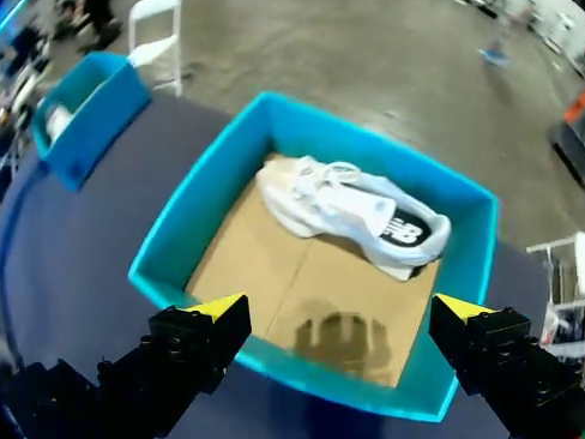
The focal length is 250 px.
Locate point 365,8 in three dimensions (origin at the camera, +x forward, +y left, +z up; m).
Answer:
(2.351, -0.794, 2.754)

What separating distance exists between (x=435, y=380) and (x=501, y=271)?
290 millimetres

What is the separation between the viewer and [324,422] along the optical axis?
11.24 inches

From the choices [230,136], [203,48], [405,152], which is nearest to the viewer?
[405,152]

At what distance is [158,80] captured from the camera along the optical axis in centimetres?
167.6

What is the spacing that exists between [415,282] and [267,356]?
0.253 meters

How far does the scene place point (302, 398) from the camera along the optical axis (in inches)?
11.96

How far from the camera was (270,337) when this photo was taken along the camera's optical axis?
0.339 metres

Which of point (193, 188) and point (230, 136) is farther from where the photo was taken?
point (230, 136)

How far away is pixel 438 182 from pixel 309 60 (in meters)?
1.949

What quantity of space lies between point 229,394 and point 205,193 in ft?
0.966

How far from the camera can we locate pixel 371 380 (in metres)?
0.304

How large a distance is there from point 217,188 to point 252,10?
10.619 feet

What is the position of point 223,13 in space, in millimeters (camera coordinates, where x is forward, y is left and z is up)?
(2330, 1034, 2526)

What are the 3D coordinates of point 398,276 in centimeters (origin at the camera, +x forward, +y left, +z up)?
(35.2, -15.8, -8.9)

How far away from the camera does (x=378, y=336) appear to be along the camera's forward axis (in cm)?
33.1

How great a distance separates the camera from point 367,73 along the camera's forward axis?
67.60 inches

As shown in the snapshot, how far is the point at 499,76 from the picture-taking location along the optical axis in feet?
6.223

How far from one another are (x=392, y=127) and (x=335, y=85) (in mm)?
547

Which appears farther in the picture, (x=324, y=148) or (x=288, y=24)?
(x=288, y=24)

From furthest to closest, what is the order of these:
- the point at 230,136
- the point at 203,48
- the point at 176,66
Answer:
the point at 203,48
the point at 176,66
the point at 230,136

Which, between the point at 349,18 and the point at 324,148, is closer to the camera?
the point at 324,148

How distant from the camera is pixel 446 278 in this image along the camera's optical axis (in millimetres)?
317
